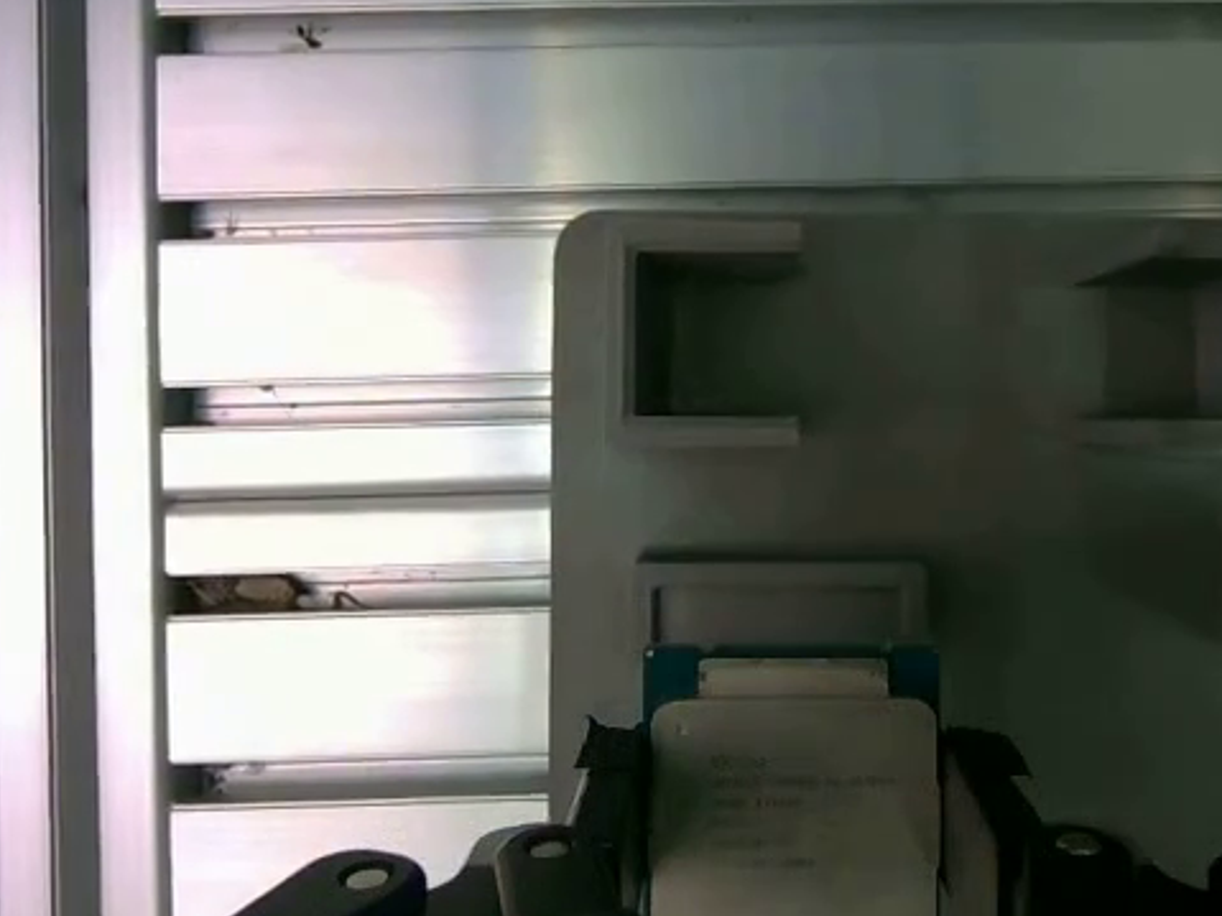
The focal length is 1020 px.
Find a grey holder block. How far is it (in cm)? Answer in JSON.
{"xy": [1220, 317], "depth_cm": 20.1}
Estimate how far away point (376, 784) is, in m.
0.21
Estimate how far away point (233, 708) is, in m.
0.21
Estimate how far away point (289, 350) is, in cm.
21.4
